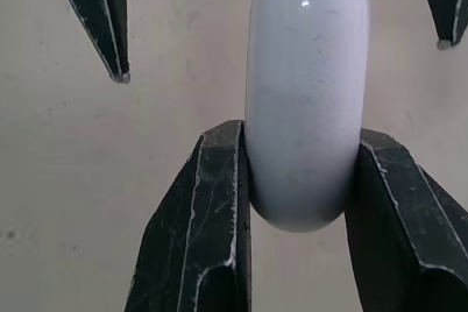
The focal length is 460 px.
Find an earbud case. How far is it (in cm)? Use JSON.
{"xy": [307, 65], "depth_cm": 7.4}
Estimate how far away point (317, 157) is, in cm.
7.7
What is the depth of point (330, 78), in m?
0.075
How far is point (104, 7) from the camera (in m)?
0.093
